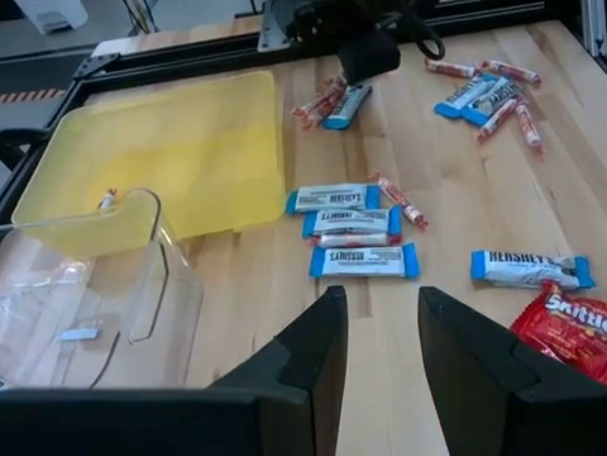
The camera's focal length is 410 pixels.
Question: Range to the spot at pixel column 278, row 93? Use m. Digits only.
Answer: 0.575

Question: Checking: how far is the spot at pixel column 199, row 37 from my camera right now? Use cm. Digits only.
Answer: 70.8

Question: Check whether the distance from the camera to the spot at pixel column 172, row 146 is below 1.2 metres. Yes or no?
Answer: Yes

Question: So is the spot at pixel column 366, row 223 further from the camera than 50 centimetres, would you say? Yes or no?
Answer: No

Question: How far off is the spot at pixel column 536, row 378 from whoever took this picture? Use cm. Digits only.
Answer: 5.7

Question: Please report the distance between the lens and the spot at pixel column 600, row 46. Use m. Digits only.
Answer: 0.488

